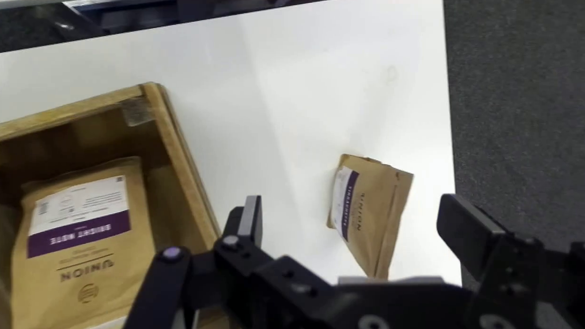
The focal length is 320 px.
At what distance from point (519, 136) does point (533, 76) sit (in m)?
0.279

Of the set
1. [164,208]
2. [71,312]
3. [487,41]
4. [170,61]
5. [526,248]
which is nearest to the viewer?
[526,248]

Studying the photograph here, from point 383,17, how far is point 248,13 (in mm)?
200

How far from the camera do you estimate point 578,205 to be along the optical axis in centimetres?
179.0

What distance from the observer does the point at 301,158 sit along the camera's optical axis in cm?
48.6

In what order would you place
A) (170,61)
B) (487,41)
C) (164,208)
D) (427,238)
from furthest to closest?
1. (487,41)
2. (427,238)
3. (164,208)
4. (170,61)

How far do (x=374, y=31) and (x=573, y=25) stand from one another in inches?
64.71

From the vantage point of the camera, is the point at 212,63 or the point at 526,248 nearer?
the point at 526,248

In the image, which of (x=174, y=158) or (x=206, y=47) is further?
(x=206, y=47)

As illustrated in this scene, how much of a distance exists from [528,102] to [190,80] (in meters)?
1.687

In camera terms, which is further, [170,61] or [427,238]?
[427,238]

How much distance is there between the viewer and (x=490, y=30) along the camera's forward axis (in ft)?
4.635

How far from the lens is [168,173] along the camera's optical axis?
428mm

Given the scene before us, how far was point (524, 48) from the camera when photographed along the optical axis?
1481 mm

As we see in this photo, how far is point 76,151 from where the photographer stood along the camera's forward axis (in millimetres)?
391

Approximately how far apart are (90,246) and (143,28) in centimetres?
26.7

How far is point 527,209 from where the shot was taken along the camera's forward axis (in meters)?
1.685

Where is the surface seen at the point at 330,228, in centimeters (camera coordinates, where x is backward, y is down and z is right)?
(-52.2, 10.3, 6.1)

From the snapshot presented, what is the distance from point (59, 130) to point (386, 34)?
0.458 metres

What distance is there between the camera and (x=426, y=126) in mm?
538

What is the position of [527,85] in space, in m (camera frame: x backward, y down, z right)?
(-1.527, -0.366, 1.083)

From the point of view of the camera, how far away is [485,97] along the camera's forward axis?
147.5cm

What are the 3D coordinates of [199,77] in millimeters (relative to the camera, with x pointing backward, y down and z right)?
(-422, -114, -122)
